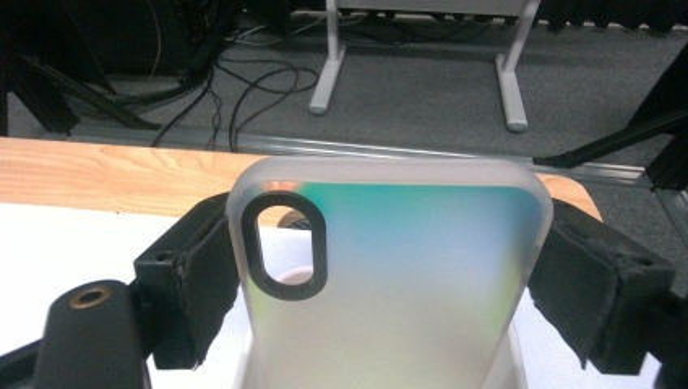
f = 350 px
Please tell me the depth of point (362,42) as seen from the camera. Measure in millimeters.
Around 1703 millimeters.
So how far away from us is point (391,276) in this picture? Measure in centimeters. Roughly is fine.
Approximately 8 centimeters.
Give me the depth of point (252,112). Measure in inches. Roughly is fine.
55 inches or so.
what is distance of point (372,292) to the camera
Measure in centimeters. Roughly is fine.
Roughly 8 centimeters from the viewpoint.
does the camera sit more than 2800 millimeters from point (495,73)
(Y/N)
N
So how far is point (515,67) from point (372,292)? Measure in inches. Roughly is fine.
The distance is about 69 inches.
